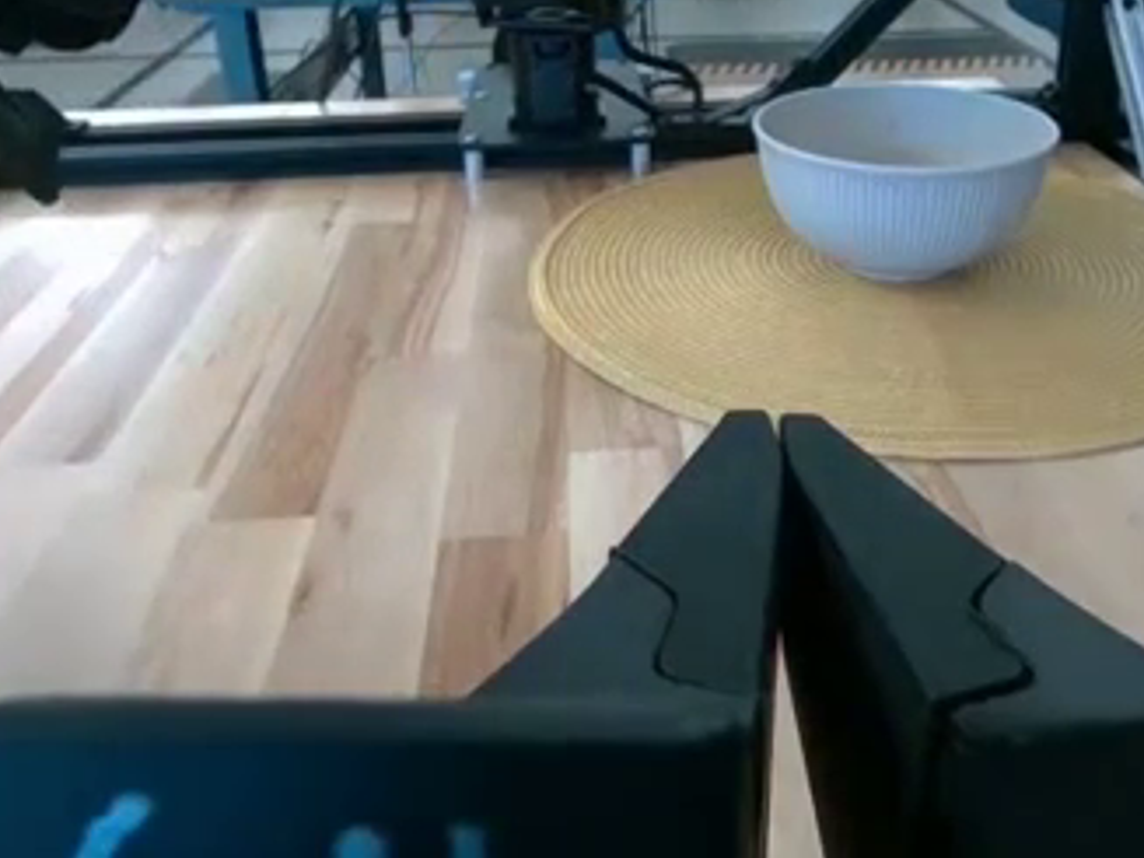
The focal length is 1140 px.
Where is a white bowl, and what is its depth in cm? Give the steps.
Location: (900, 222)
Opposite edges: (767, 183), (1040, 183)
Size in pixels = 1040 - 767 = 273 px
Physical size ≈ 12.9 cm
Depth = focal length × physical size / size in pixels = 1140 × 12.9 / 273 = 53.9 cm
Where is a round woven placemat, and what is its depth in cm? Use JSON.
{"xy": [1110, 334], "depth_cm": 52.5}
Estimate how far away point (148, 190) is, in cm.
73.1
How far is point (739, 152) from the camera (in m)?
0.781
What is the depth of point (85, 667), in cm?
33.9
